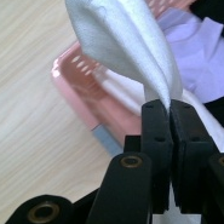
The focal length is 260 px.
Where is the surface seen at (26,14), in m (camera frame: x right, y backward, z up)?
(-0.099, -0.328, 0.114)

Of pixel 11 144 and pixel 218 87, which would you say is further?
pixel 11 144

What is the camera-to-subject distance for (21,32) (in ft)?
1.072

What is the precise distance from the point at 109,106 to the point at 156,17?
0.112 m

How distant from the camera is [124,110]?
0.302 meters

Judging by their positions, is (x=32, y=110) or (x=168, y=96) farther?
(x=32, y=110)

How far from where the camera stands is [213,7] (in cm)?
28.5

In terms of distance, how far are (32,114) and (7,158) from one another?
2.26 inches

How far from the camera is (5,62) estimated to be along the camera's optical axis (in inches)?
12.86

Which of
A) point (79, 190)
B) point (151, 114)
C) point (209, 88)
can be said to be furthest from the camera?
point (79, 190)

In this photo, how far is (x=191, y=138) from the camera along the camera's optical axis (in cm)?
8.1

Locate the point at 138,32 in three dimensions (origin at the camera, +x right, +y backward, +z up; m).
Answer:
(0.013, -0.126, 0.038)

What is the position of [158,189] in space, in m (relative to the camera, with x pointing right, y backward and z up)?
(0.015, -0.084, -0.025)

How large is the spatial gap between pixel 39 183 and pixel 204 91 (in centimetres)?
21.3

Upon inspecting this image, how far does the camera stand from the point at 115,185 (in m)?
0.065

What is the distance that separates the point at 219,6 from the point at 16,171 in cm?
29.7

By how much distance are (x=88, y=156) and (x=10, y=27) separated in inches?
6.98

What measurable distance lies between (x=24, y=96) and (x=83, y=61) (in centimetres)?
10.0

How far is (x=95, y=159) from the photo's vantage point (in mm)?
306

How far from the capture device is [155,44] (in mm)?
129

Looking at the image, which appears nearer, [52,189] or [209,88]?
[209,88]

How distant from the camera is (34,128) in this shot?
0.317 m

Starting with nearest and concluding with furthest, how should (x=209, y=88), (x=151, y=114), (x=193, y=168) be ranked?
1. (x=193, y=168)
2. (x=151, y=114)
3. (x=209, y=88)
